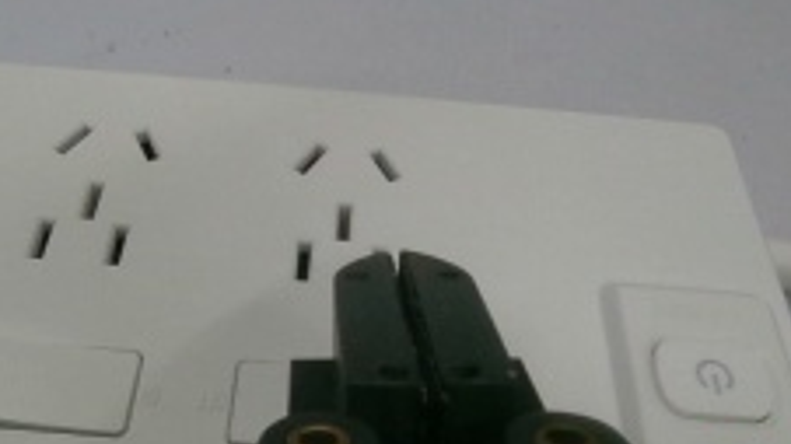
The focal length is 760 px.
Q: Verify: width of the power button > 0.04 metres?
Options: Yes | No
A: No
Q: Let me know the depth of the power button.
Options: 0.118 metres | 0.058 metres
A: 0.118 metres
